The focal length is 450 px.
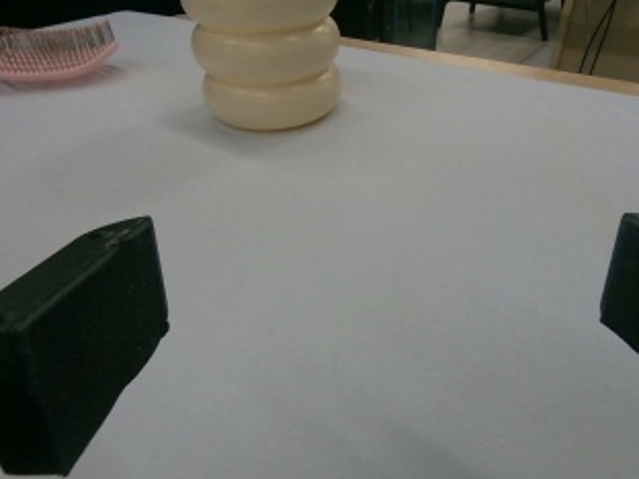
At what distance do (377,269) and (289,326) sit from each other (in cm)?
4.9

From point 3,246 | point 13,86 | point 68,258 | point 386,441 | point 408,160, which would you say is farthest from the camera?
point 13,86

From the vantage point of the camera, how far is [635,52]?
1197mm

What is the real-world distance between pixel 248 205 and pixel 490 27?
3.620 meters

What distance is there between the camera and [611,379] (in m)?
0.144

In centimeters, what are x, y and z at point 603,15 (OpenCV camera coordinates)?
(81.2, -64.3, 120.8)

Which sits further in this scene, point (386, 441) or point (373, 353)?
point (373, 353)

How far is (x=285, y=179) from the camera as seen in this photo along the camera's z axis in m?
0.268

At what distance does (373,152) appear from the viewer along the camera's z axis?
288mm

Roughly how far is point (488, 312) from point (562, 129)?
19.2cm

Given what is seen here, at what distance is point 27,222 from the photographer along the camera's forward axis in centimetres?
24.8

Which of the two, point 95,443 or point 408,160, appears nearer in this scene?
point 95,443

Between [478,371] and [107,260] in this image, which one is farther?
[478,371]

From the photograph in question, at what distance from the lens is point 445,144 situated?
0.952 ft

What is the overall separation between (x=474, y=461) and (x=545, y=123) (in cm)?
26.0

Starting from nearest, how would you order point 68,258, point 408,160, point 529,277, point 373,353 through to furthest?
point 68,258 < point 373,353 < point 529,277 < point 408,160

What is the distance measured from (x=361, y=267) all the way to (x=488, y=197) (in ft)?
0.293

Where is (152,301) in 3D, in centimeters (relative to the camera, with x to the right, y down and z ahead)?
(-3.1, 1.2, 8.7)

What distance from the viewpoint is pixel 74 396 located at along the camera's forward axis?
65 mm

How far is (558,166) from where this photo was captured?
0.258 m

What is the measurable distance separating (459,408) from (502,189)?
14.2 cm

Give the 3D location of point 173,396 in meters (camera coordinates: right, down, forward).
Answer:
(-0.050, 0.054, 0.157)

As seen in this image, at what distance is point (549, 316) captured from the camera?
16.9 cm
